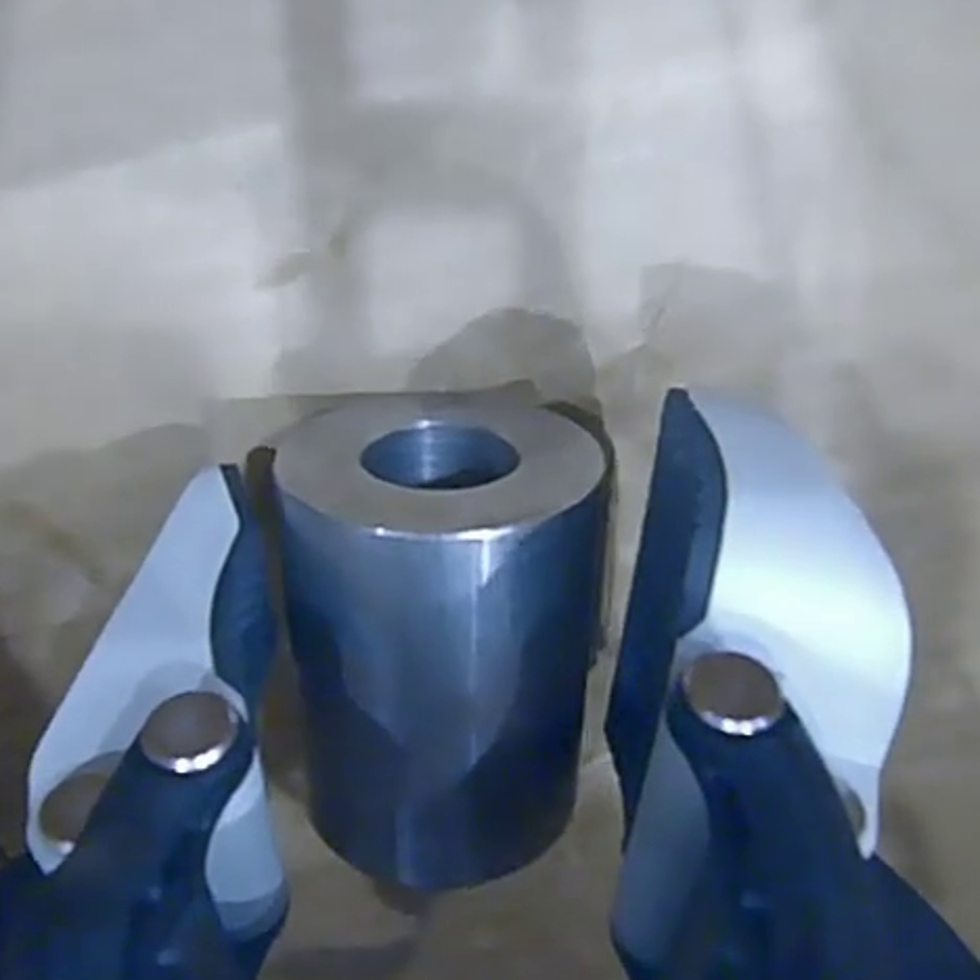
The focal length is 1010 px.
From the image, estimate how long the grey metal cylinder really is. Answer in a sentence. My estimate is 2.3 in.
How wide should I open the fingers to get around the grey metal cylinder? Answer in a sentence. I'd estimate 1.4 in.
